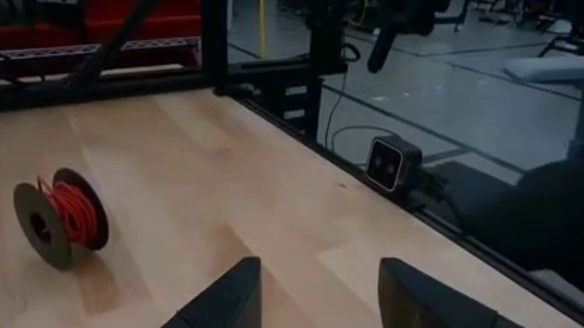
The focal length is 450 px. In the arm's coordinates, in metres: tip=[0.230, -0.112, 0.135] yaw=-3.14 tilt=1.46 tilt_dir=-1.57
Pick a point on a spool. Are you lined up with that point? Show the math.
Spool: at (39, 219)
Where the gripper would land if lowered straight down: below the image
Offset right in the image ≈ -0.186 m
Offset up in the image ≈ 0.196 m
Image right, in the arm's axes = (cos(yaw), sin(yaw)) = (cos(-3.14), sin(-3.14)) = (-1.000, -0.002)
Image up, in the arm's axes = (-sin(yaw), cos(yaw)) = (0.002, -1.000)
Move = offset right × image right + offset up × image up = -0.186 × (-1.000, -0.002) + 0.196 × (0.002, -1.000) = (0.186, -0.196) m
New position = tip + move = (0.230, -0.112) + (0.186, -0.196) = (0.416, -0.308) m
Length of the move = √(0.186² + (-0.196)²) = 0.270 m
Lined up (within 0.02 m)? 0.270 ≥ 0.02, so no
